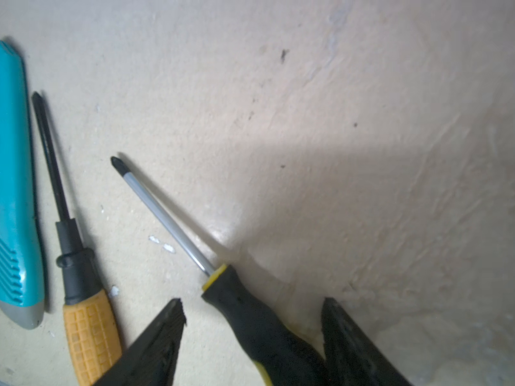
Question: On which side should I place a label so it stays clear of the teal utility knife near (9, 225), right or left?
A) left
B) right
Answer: B) right

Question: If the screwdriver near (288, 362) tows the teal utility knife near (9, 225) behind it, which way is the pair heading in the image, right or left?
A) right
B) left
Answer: A) right

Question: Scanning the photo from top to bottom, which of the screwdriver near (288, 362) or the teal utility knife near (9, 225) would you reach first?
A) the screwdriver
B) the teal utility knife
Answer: B) the teal utility knife

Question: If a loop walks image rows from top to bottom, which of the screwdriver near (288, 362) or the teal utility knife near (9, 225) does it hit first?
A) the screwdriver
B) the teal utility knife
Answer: B) the teal utility knife

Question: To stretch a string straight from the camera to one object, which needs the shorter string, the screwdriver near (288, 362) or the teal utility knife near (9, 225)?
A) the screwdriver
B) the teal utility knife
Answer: A) the screwdriver

